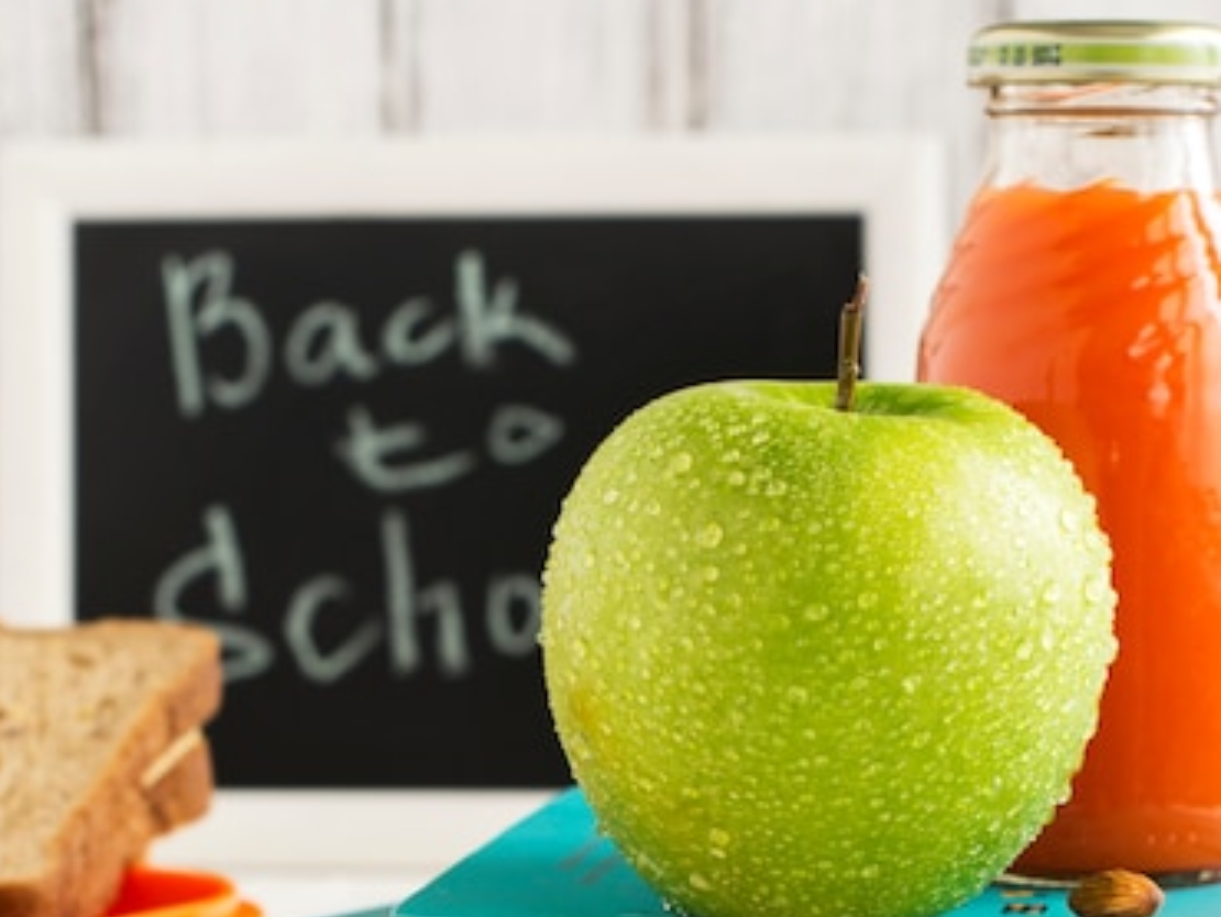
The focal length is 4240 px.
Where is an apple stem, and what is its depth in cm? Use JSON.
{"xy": [849, 344], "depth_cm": 57.4}
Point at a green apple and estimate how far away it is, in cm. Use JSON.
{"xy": [826, 644], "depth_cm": 55.4}
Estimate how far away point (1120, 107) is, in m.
0.62
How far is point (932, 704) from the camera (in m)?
0.56
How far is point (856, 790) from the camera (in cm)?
56.1
